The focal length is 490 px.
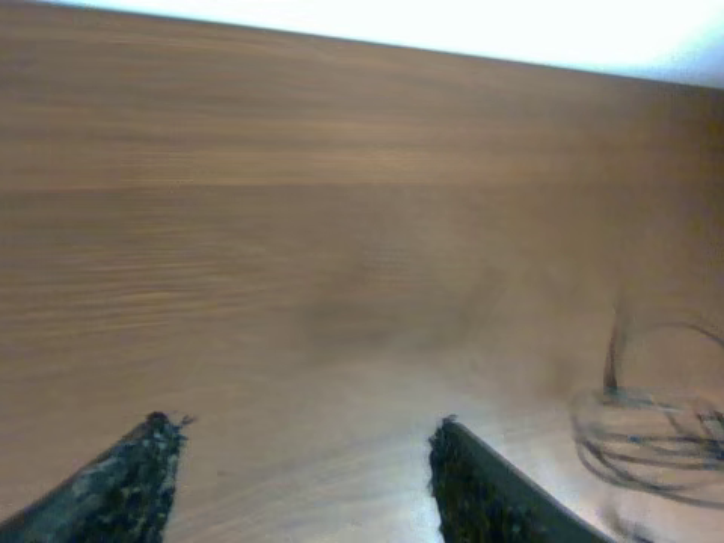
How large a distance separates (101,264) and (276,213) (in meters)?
0.143

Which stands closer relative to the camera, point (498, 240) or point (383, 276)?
point (383, 276)

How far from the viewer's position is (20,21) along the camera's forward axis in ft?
1.110

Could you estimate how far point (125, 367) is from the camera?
33.1cm

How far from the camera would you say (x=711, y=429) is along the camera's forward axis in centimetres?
62.4

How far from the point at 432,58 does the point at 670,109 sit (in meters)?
0.402

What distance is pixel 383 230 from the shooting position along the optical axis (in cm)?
45.5

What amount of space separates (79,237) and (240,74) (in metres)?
0.195

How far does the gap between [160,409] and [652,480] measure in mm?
525

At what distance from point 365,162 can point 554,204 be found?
0.786ft

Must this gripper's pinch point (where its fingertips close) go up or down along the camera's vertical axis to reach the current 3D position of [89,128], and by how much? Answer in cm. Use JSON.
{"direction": "up", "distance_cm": 14.1}

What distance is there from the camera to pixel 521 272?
1.726 ft

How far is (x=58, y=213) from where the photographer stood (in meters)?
0.328

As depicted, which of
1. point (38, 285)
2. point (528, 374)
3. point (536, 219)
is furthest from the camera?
point (536, 219)

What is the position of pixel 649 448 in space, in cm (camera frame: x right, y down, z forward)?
(31.4, 19.5, 56.6)

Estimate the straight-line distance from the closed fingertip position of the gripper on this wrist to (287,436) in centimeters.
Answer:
30.2

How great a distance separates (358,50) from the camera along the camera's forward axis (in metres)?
0.481

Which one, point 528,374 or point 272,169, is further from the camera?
point 528,374

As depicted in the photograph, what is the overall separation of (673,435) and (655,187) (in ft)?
1.001

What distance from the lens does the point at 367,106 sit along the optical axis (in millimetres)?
473

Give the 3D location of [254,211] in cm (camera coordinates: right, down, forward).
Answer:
(-8.9, -4.9, 39.8)

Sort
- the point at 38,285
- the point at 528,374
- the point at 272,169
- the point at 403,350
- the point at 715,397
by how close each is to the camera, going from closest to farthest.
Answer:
the point at 38,285 < the point at 272,169 < the point at 403,350 < the point at 528,374 < the point at 715,397

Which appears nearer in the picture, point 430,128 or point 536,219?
point 430,128

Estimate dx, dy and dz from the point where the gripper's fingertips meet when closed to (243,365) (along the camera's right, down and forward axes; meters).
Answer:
(-0.081, 0.039, 0.276)

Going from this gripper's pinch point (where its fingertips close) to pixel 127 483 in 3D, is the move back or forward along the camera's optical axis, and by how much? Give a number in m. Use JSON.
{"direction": "back", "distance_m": 0.031}

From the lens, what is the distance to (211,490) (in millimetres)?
343

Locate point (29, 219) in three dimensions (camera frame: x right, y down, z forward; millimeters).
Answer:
(-231, -36, 318)
